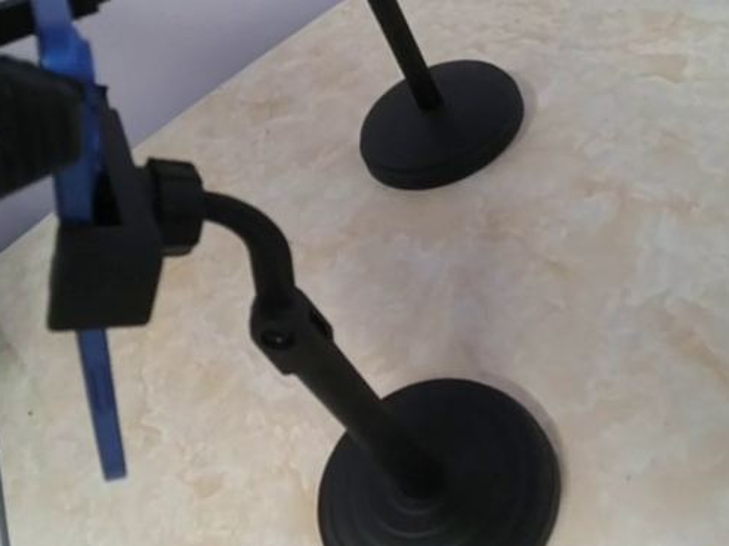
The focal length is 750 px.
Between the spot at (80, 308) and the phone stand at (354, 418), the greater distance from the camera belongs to the phone stand at (354, 418).
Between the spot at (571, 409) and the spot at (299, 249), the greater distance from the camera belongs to the spot at (299, 249).
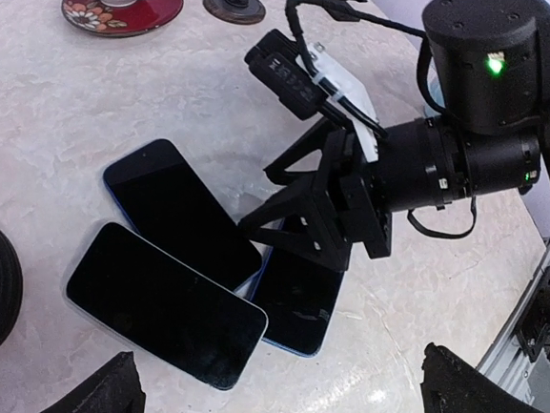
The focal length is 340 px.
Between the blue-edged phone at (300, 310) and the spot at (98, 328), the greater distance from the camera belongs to the blue-edged phone at (300, 310).
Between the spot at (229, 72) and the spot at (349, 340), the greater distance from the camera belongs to the spot at (229, 72).
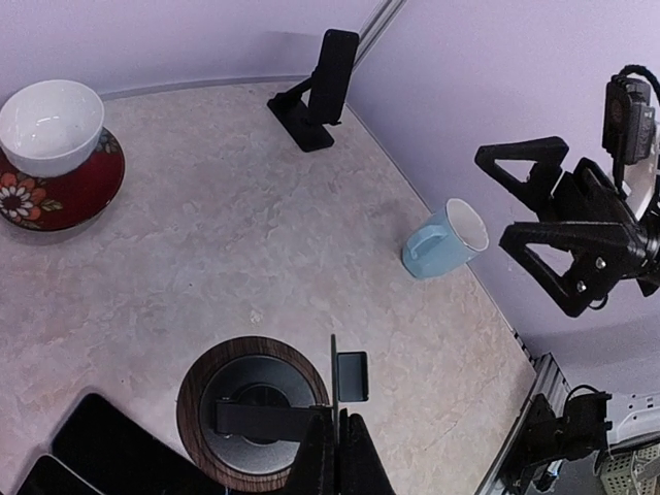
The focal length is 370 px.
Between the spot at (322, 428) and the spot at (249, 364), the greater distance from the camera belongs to the spot at (249, 364).
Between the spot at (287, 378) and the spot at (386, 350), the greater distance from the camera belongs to the spot at (386, 350).
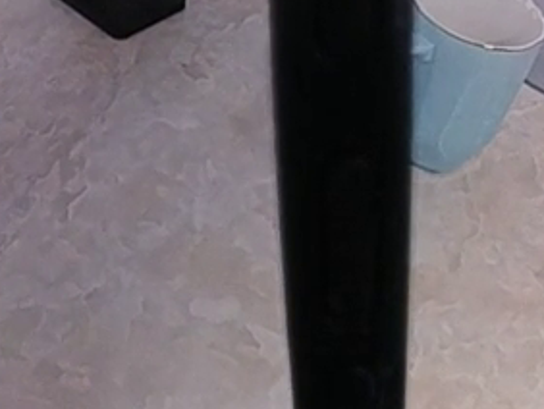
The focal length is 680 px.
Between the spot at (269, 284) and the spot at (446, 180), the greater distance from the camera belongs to the spot at (446, 180).
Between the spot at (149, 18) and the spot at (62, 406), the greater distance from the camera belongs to the spot at (149, 18).
